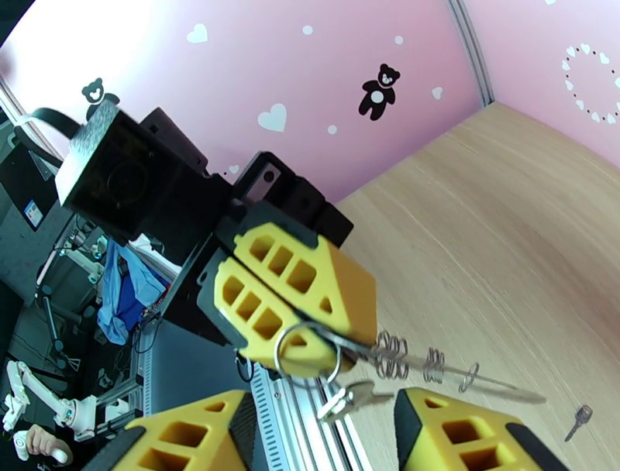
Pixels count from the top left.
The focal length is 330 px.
- In this picture, how far from the camera is the point at column 346, row 280? Measure in m. Leave out the unit.
= 0.111
- Is it the point at column 370, row 29 or the point at column 171, row 197 that's farther from the camera?
= point at column 370, row 29
- Say the depth of the point at column 470, row 46. Measure in m. Leave out the unit.
= 0.690
- What depth does the camera see the point at column 434, row 83 at? Measure in m. Leave out the unit.
= 0.758
- From the camera's point of view, which is nearer: the point at column 56, row 290 or the point at column 511, row 192?
= point at column 511, row 192
